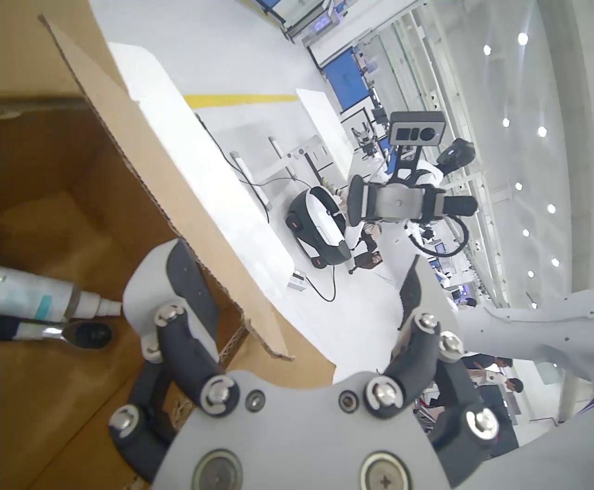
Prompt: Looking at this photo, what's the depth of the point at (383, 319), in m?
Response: Approx. 3.18 meters

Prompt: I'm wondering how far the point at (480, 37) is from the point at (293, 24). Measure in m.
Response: Approx. 4.23 meters

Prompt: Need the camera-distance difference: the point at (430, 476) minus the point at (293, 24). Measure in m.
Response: Approx. -4.02 meters

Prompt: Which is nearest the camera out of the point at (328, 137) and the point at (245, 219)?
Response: The point at (245, 219)

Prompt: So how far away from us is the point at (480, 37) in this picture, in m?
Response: Approx. 4.42 meters

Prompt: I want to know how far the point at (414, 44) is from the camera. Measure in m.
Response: Approx. 4.82 meters

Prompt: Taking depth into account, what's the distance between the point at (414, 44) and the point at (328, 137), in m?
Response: Approx. 5.77 meters

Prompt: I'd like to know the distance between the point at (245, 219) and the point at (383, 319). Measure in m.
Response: Approx. 3.17 meters

